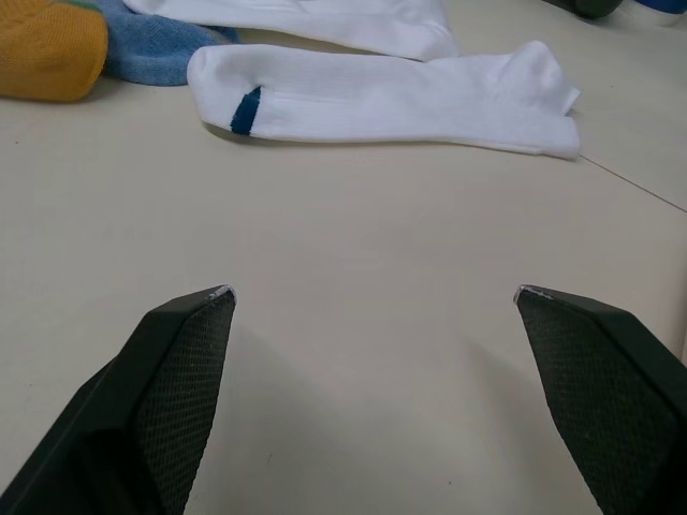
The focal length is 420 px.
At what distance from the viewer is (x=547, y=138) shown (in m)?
0.219

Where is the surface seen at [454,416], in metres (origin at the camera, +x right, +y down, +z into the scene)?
(0.031, 0.044, 0.116)

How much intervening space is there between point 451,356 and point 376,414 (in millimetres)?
30

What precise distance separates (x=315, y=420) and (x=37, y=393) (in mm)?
68

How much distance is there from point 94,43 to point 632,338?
0.211 m

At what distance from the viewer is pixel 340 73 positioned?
0.699 ft

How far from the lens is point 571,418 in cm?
7.9

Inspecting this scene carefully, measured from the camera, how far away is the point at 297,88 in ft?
0.642

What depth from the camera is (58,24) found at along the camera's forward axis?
16.8 centimetres

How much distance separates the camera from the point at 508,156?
20.9 cm

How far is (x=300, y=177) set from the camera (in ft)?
0.554

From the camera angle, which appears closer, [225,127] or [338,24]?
[225,127]

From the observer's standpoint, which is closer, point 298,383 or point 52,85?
point 298,383

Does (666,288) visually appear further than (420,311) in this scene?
Yes

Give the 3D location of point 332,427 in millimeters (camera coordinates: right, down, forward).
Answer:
(-3, 45, 109)

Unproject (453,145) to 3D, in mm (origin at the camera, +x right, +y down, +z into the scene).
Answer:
(54, -54, 206)

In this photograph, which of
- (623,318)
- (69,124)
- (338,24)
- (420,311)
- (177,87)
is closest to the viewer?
(623,318)

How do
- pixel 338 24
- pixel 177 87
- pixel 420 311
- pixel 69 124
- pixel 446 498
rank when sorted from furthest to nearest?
pixel 338 24
pixel 177 87
pixel 69 124
pixel 420 311
pixel 446 498

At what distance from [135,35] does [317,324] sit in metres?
0.171

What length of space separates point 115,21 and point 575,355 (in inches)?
9.21

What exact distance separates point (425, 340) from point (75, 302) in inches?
4.05

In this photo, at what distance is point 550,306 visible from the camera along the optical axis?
0.088 meters

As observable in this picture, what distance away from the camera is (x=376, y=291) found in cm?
14.0
